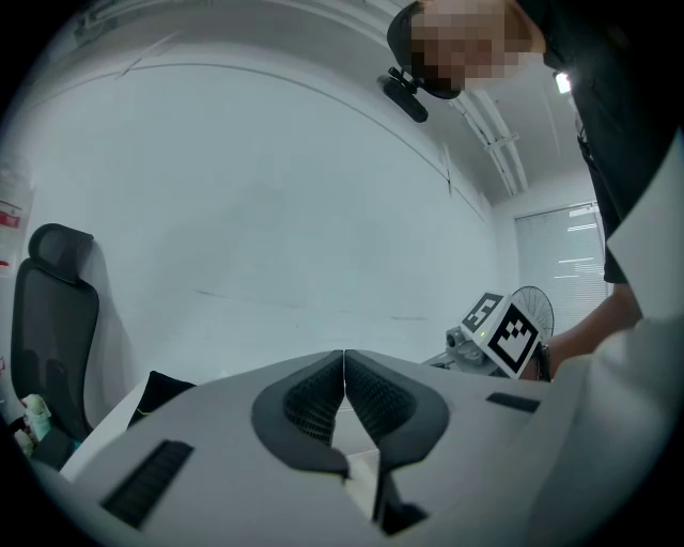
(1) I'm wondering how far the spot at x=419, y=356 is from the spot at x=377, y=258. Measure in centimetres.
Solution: It's about 60.5 centimetres.
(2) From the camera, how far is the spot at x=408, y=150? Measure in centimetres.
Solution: It's 83.4 centimetres away.
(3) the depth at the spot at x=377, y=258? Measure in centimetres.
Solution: Depth: 66.9 centimetres.
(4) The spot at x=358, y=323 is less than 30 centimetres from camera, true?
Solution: No.
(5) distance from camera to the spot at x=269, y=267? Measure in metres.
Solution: Roughly 0.474 metres from the viewpoint.
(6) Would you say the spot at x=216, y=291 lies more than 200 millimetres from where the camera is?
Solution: Yes.
